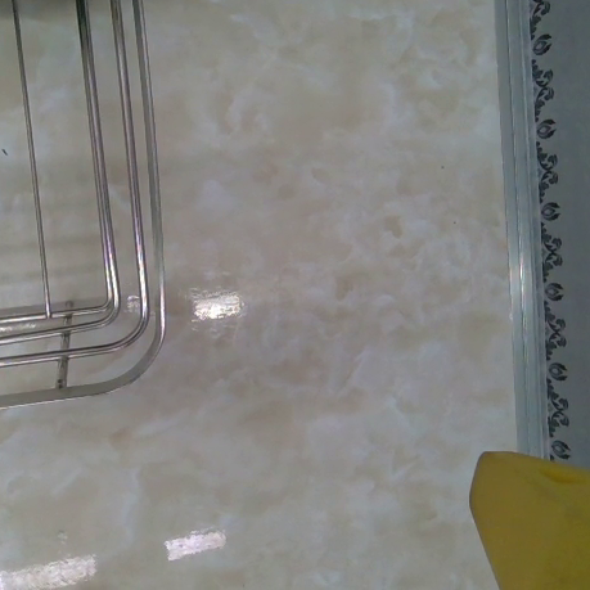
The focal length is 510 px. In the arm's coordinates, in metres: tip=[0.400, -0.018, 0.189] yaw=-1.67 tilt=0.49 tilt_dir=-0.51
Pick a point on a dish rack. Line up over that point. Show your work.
Dish rack: pixel (35, 325)
Where the gripper would land: (154, 354)
Gap right in the picture ≈ -0.059 m
Gap up in the picture ≈ 0.015 m
Picture right, in the arm's axes = (cos(yaw), sin(yaw)) = (cos(-1.67), sin(-1.67)) = (-0.099, -0.995)
Picture up, in the arm's axes = (-sin(yaw), cos(yaw)) = (0.995, -0.099)
Move = gap right × picture right + gap up × picture up = -0.059 × (-0.099, -0.995) + 0.015 × (0.995, -0.099) = (0.021, 0.057) m
Goal = tip + move = (0.400, -0.018) + (0.021, 0.057) = (0.421, 0.039) m
Distance to move = √(0.021² + 0.057²) = 0.061 m
Lined up before moving (within 0.02 m)? 0.061 ≥ 0.02, so no
